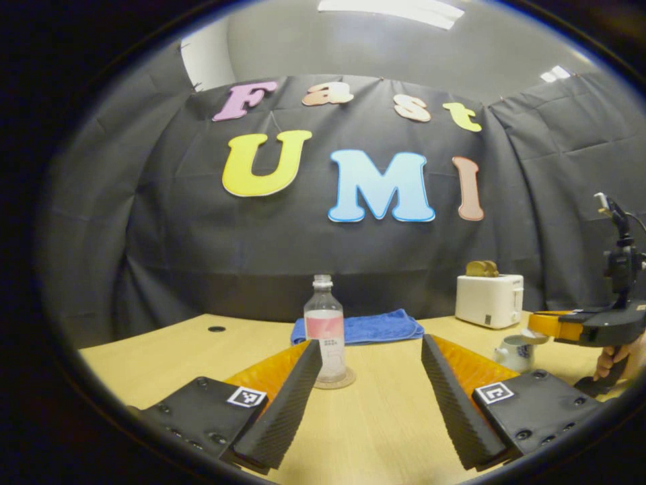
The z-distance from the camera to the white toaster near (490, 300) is 43.5 cm.
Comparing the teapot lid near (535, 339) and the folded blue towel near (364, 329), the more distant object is the folded blue towel.
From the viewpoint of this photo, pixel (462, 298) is 57.0 cm away.
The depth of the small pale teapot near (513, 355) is 18.6 cm.
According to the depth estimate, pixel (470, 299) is 52.8 cm from the camera.
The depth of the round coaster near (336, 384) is 27.8 cm.
